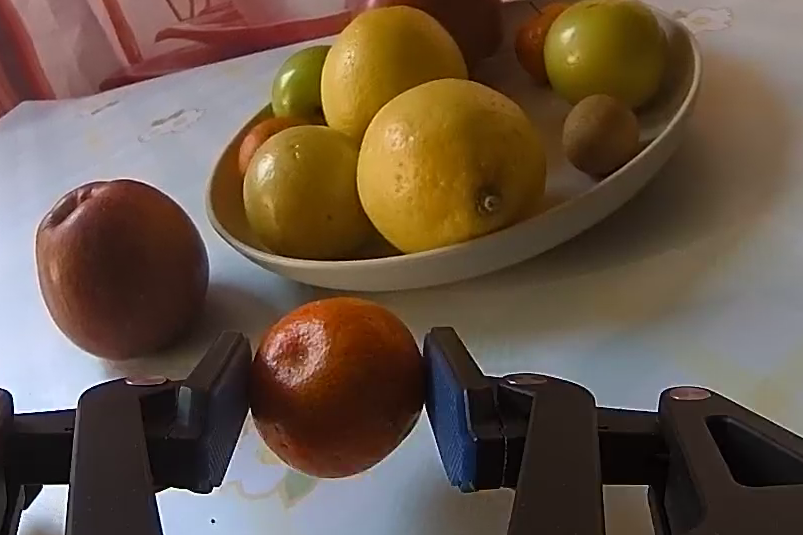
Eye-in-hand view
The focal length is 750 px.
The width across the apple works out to 59 millimeters.
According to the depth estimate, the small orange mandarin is 118 millimeters from the camera.
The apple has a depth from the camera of 232 millimeters.
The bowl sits 204 millimeters from the camera.
